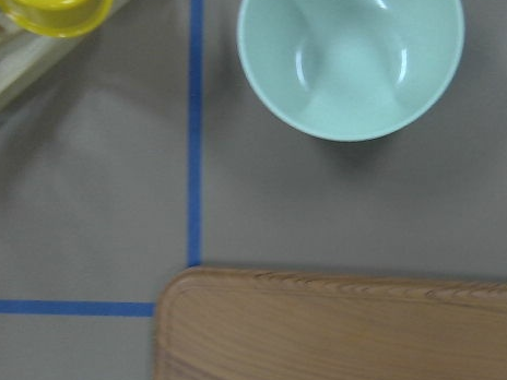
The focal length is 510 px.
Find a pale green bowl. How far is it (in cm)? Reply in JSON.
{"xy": [350, 42], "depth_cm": 35.5}
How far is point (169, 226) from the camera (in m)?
0.365
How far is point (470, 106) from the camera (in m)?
0.352
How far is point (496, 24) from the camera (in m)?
0.355
